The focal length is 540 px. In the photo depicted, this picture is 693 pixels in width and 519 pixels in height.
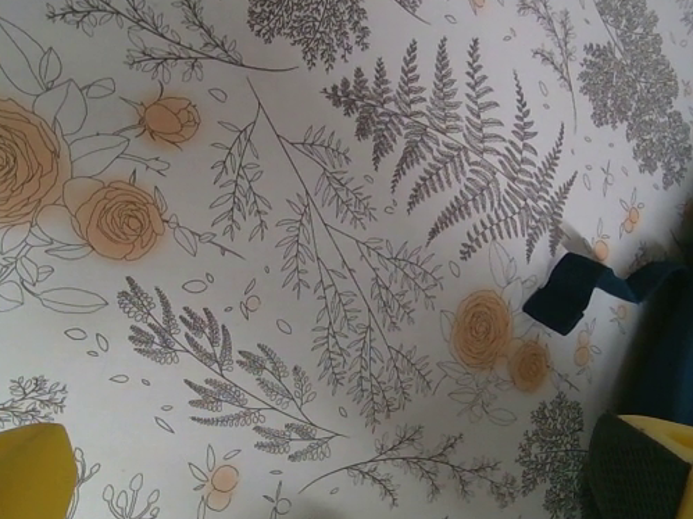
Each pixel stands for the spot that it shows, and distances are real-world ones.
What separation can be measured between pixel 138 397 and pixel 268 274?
0.212 ft

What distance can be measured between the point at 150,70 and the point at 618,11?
271 millimetres

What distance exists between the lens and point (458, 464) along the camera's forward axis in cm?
26.7

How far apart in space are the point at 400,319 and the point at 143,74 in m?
0.145

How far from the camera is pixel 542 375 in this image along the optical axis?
29.5 centimetres

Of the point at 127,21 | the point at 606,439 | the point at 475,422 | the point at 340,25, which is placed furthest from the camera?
the point at 475,422

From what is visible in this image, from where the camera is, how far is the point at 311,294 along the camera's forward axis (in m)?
0.220

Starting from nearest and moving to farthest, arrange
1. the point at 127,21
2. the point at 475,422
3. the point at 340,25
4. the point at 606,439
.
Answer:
the point at 606,439 < the point at 127,21 < the point at 340,25 < the point at 475,422

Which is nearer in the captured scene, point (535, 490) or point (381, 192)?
point (381, 192)

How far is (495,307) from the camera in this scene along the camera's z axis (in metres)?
0.273

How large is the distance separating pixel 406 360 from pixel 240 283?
0.087 metres

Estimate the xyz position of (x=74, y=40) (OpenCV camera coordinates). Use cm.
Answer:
(-8.9, -7.1, 17.0)

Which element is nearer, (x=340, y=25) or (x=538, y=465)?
(x=340, y=25)

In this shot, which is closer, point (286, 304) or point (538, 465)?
point (286, 304)

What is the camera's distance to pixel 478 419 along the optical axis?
27.2cm

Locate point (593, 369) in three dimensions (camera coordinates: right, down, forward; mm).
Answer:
(142, 64, 317)

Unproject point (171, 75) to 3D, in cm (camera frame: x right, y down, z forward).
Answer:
(-6.2, -6.5, 18.6)

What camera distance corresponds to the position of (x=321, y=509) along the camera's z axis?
0.228 meters

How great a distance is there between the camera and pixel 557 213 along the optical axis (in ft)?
0.964

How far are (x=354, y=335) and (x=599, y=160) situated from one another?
0.600 ft

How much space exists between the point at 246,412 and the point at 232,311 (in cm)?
4.0

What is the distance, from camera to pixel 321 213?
0.723ft

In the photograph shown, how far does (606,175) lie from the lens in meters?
0.314
